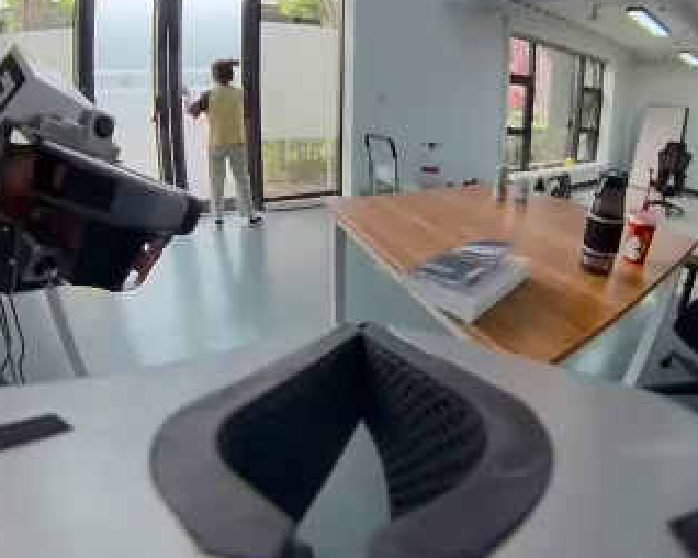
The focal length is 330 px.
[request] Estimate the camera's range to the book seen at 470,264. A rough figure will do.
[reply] 0.7 meters
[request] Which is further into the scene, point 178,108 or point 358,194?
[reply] point 358,194
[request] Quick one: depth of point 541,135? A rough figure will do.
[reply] 4.7 meters
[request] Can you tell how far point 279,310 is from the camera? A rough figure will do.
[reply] 2.0 meters
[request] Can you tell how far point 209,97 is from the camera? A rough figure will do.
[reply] 2.4 meters
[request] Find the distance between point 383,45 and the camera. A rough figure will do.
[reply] 2.8 meters
